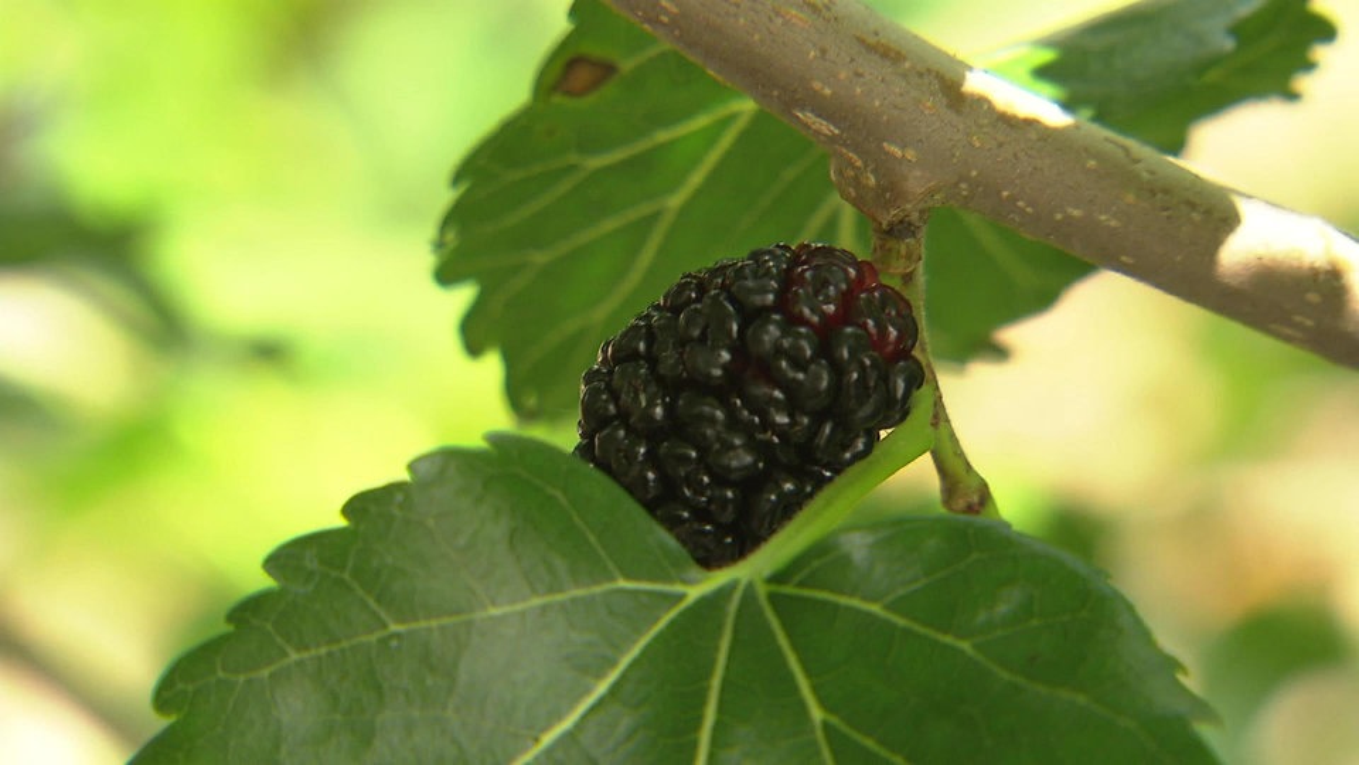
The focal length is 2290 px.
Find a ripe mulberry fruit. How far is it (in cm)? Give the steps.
Pixel: (748, 391)
Edges: (615, 479), (898, 292)
Size in pixels = √((898 − 615)² + (479 − 292)²) = 339 px
Actual size ≈ 2.0 cm
Depth = focal length × actual size / size in pixels = 2290 × 2.0 / 339 = 13.5 cm
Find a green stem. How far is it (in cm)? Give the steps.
Pixel: (947, 445)
Edges: (893, 227), (970, 513)
Size in pixels = √((970 − 893)² + (513 − 227)²) = 296 px
Actual size ≈ 1.7 cm
Depth = focal length × actual size / size in pixels = 2290 × 1.7 / 296 = 13.2 cm
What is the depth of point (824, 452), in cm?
13.2
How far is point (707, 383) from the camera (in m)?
0.133
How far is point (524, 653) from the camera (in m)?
0.121
